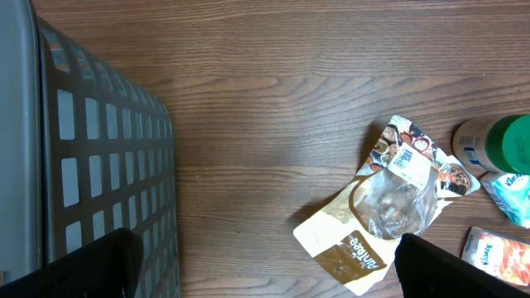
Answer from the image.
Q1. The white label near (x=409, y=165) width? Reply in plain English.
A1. The span of the white label near (x=409, y=165) from edge to edge is 5 cm.

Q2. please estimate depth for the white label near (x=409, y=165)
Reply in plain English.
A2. Measured from the camera, the white label near (x=409, y=165) is 32 cm away.

